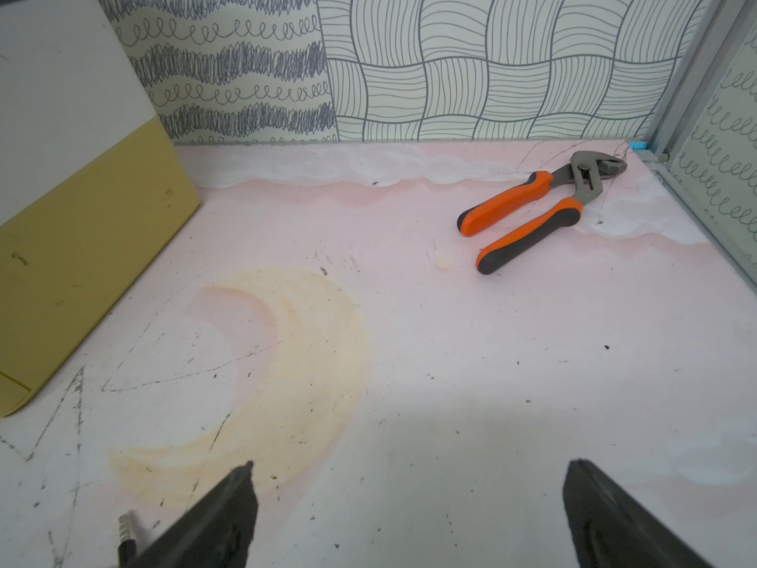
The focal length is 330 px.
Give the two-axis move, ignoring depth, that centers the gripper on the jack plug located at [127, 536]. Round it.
Left 5 inches, then down 3 inches
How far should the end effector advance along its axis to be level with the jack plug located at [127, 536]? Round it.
1 inch
